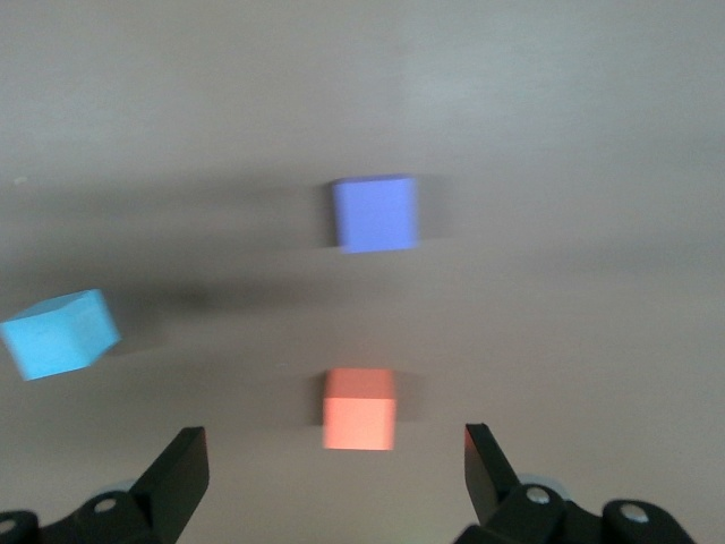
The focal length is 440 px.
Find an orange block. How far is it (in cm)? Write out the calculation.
Pixel: (359, 409)
Edges: (359, 368), (359, 449)
Size in the image = 449 - 368 = 81 px
True size: about 8.2 cm
Depth = focal length * true size / size in the image = 440 * 8.2 / 81 = 44.5 cm
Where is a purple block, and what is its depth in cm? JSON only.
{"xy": [376, 213], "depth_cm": 37.5}
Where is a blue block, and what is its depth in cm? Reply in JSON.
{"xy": [59, 333], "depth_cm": 39.8}
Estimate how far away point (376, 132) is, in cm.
40.7
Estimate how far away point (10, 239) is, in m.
0.44
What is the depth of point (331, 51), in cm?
38.5
